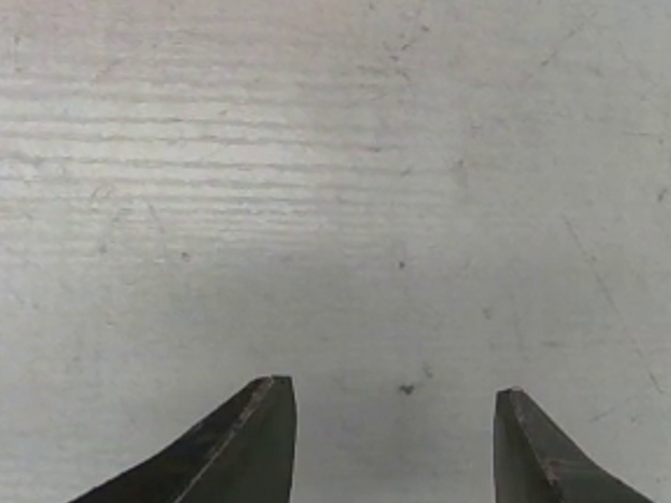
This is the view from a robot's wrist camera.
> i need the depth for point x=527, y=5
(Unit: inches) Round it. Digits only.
8
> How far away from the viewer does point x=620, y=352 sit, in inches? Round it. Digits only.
8
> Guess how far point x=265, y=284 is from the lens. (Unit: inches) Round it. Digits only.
8
